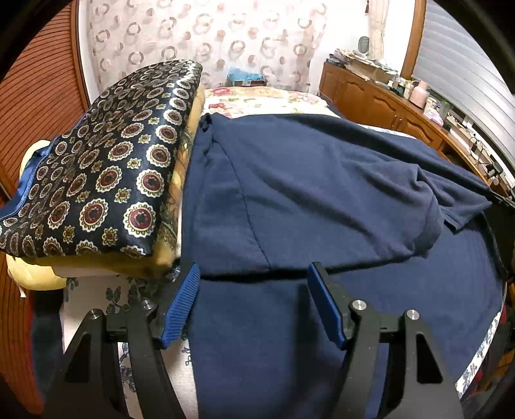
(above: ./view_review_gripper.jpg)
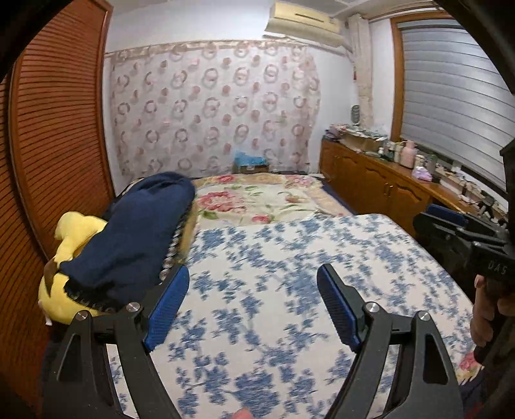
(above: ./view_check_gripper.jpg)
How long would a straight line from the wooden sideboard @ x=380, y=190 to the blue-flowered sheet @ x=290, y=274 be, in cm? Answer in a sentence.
The wooden sideboard @ x=380, y=190 and the blue-flowered sheet @ x=290, y=274 sit about 144.8cm from each other.

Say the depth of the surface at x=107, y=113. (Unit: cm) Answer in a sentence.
In camera coordinates, the surface at x=107, y=113 has a depth of 140.5cm.

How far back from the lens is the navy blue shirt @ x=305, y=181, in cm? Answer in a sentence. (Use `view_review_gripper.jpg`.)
The distance between the camera and the navy blue shirt @ x=305, y=181 comes out to 16.9cm.

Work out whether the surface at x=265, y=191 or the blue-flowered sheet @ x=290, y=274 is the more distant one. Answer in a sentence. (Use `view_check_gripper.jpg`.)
Comparing how far the surface at x=265, y=191 and the blue-flowered sheet @ x=290, y=274 are from the camera, the farther is the surface at x=265, y=191.

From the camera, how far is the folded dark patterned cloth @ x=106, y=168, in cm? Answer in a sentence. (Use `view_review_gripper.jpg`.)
In camera coordinates, the folded dark patterned cloth @ x=106, y=168 has a depth of 7.8cm.

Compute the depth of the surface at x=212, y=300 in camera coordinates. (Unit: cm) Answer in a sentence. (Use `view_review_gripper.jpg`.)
Seen from the camera, the surface at x=212, y=300 lies at a depth of 11.5cm.

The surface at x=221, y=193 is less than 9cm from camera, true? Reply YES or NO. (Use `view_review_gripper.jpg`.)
NO

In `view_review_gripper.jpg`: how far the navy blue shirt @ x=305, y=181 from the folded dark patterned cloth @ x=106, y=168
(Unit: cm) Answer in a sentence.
The actual distance between the navy blue shirt @ x=305, y=181 and the folded dark patterned cloth @ x=106, y=168 is close to 15.1cm.

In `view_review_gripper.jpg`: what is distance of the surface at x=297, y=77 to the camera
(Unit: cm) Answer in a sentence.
The distance from the camera to the surface at x=297, y=77 is 161.0cm.

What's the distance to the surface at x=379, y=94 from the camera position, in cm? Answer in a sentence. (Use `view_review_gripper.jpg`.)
The photo places the surface at x=379, y=94 at a depth of 109.4cm.

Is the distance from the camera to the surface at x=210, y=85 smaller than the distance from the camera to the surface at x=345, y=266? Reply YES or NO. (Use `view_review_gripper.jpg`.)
NO

